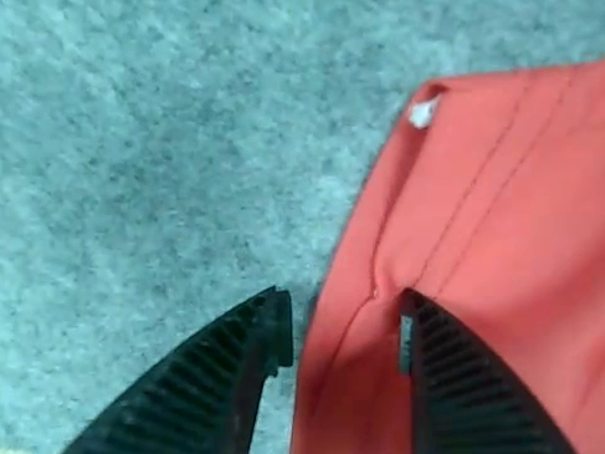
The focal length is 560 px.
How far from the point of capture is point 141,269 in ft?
0.404

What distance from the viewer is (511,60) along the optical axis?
89 mm

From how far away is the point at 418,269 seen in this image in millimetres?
112

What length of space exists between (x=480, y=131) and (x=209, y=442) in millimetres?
68

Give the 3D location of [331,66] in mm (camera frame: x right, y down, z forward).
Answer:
(5, -27, 94)

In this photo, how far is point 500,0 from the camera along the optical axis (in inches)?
3.35

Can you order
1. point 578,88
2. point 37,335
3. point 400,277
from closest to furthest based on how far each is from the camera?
point 578,88
point 400,277
point 37,335

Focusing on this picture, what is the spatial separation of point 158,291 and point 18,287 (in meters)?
0.033

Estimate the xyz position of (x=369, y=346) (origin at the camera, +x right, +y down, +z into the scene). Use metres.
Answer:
(0.014, 0.026, 0.121)

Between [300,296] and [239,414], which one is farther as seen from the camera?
[300,296]

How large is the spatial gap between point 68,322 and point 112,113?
0.056 metres

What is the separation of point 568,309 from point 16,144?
11.2 cm

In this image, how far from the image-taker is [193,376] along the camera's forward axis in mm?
99

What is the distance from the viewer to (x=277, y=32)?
93mm

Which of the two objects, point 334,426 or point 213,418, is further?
point 334,426

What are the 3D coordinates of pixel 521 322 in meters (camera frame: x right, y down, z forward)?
(0.045, 0.020, 0.114)

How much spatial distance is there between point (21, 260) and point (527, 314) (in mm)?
108

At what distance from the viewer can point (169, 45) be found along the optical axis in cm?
9.7

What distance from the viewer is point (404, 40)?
9.0cm

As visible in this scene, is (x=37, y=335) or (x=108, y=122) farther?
(x=37, y=335)

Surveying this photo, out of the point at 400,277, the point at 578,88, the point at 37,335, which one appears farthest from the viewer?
the point at 37,335

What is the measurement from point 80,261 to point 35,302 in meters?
0.018

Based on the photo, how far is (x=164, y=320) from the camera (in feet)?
0.426
